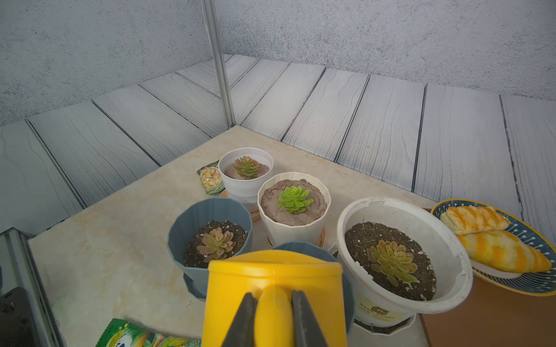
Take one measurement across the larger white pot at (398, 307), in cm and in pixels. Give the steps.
Real size ~ 15.8 cm
Opposite edges: (387, 197), (417, 312)
Size in pixels = sqrt((417 - 387)**2 + (312 - 197)**2) = 119 px
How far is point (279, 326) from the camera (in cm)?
6.9
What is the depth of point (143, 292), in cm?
37.6
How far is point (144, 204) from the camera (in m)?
0.54
